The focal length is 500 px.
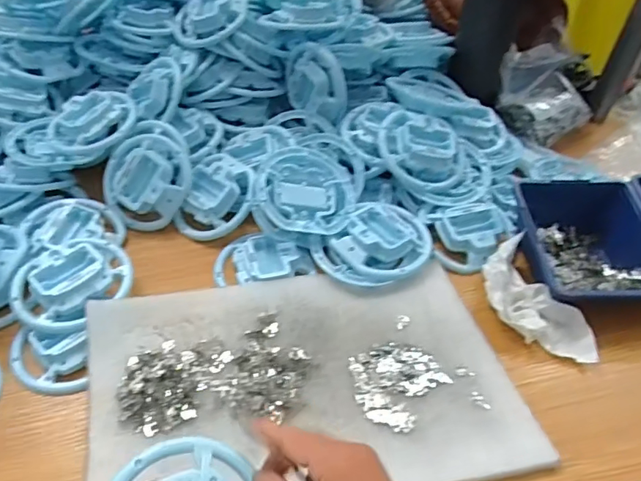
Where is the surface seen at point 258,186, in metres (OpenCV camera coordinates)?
(-0.063, -0.054, 0.499)

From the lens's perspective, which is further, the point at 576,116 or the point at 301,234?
the point at 576,116

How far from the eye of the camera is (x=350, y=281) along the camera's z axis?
0.479 m

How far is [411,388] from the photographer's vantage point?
0.406 meters

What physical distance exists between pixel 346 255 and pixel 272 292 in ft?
0.274

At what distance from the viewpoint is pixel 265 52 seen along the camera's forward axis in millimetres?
615

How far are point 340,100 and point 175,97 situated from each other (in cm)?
19.0

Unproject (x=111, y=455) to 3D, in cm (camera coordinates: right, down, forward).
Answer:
(-15.1, 15.6, 35.6)

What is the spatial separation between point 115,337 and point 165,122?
257mm

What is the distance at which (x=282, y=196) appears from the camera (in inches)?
20.05

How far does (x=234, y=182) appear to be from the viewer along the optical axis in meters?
0.534

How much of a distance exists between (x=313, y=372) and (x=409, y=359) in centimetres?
8.1

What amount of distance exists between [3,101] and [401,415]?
55.1 cm

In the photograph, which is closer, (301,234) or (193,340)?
(193,340)

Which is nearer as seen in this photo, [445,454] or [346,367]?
[445,454]

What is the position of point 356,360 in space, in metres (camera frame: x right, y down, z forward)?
(0.030, 0.102, 0.428)

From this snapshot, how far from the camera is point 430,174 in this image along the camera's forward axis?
22.23 inches

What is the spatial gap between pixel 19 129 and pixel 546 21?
63.9cm

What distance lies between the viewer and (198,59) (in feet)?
1.966

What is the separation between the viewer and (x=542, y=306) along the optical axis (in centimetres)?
46.4

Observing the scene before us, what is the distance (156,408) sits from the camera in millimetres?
381

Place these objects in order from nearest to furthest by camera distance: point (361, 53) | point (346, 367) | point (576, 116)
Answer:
point (346, 367) → point (361, 53) → point (576, 116)

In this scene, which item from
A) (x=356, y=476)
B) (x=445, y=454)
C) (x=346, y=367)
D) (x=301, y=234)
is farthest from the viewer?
(x=301, y=234)
